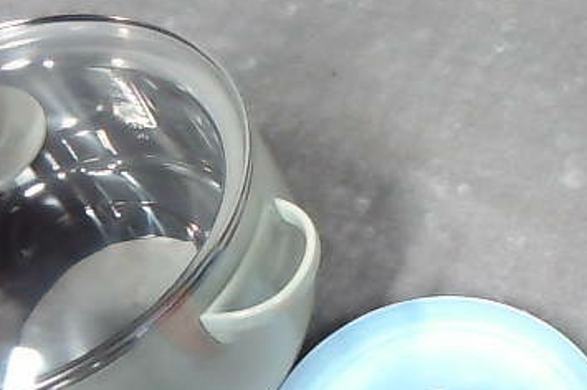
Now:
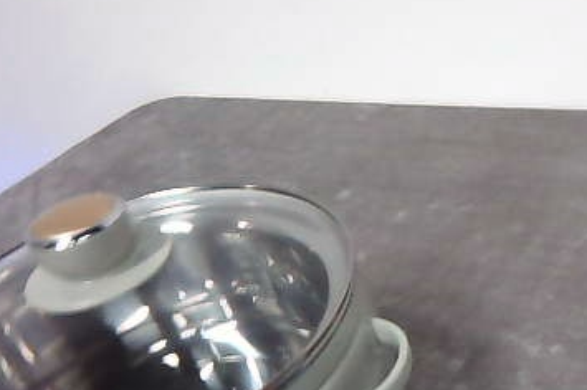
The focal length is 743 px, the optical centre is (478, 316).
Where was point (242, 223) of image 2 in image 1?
[115, 61]
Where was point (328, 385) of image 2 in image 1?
[238, 273]
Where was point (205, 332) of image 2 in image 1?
[88, 173]
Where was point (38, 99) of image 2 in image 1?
out of view
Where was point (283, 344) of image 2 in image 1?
[179, 188]
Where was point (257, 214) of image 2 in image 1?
[131, 51]
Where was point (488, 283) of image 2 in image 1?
[393, 105]
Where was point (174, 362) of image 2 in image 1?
[61, 207]
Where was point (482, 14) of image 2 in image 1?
out of view
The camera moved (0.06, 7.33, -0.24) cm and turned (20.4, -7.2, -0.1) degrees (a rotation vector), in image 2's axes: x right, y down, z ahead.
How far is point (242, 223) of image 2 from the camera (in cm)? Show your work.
Same point in image 1: (115, 61)
Lens distortion: small
With the camera's turn undone = (115, 61) rotated by (-20.4, 7.2, 0.1) degrees = (241, 340)
Disparity in y = 340 - 223 = 117 px
Pixels from centre = 340 - 316 = 24 px
Depth = (focal length × move down - pixels from centre × move ahead) / disparity = (743 × 7.33 - 24 × (-0.24)) / 117 = (5446.19 - (-5.76)) / 117 = 5451.95 / 117 = 46.6 cm
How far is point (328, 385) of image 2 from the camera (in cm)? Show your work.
Same point in image 1: (238, 273)
Lens distortion: small
With the camera's turn undone = (238, 273) rotated by (-20.4, 7.2, 0.1) degrees = (330, 541)
Disparity in y = 541 - 385 = 156 px
Pixels from centre = 541 - 316 = 225 px
Depth = (focal length × move down - pixels from centre × move ahead) / disparity = (743 × 7.33 - 225 × (-0.24)) / 156 = (5446.19 - (-54)) / 156 = 5500.19 / 156 = 35.3 cm
